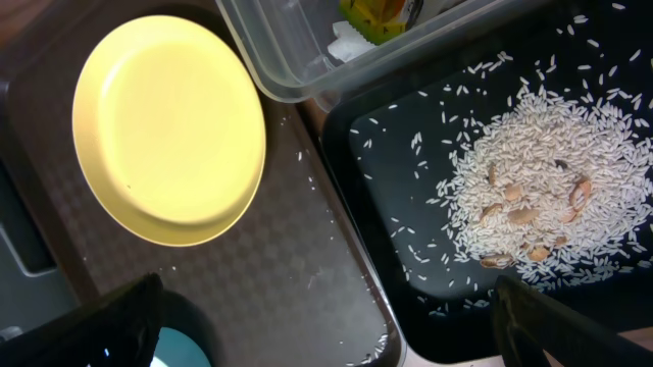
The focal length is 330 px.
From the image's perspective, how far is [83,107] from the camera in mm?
294

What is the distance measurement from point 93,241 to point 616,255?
0.440 meters

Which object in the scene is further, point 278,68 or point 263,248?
point 263,248

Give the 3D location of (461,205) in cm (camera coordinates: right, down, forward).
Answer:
(9.8, 1.7, 23.4)

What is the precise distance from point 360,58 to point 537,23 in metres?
0.136

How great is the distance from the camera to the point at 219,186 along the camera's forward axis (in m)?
0.282

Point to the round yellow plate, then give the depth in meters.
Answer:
(168,126), 0.285 meters

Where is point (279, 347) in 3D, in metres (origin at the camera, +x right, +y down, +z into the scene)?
(-0.040, 0.148, 0.295)

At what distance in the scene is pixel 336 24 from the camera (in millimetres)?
208

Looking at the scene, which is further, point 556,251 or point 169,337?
point 169,337

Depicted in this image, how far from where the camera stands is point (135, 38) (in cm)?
27.2

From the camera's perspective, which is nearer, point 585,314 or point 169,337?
point 585,314

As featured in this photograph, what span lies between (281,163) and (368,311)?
13.8 cm

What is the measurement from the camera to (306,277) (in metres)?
0.276

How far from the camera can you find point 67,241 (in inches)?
13.39

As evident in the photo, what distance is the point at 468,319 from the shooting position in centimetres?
24.6

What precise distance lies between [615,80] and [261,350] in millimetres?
333

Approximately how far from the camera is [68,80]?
307 mm
